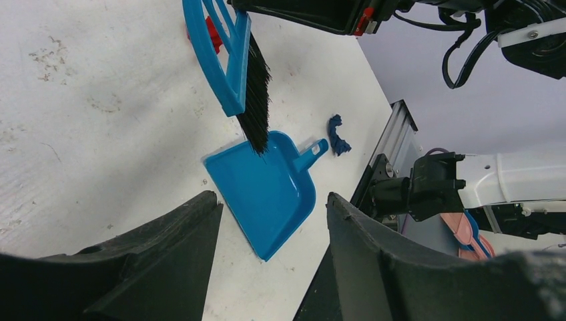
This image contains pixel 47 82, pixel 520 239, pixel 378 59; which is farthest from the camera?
pixel 520 239

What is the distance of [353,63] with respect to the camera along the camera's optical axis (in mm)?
575

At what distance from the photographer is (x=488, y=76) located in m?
0.580

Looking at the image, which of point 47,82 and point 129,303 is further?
point 47,82

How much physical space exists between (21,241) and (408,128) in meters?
0.723

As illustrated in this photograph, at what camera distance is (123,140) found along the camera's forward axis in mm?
249

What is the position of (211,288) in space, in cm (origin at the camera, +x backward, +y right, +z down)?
(-27.9, -6.7, 12.0)

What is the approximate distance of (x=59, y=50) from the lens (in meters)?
0.228

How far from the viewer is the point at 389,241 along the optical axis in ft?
0.272

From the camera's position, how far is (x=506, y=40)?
0.708 ft

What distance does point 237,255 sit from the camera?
306 millimetres

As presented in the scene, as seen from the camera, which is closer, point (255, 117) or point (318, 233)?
point (255, 117)

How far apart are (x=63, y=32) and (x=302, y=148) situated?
28.9 cm

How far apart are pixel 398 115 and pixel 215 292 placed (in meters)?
0.575

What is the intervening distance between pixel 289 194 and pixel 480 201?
10.25 inches

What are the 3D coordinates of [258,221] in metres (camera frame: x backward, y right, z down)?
(-0.331, -0.026, 0.066)

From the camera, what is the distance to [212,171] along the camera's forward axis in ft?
0.991
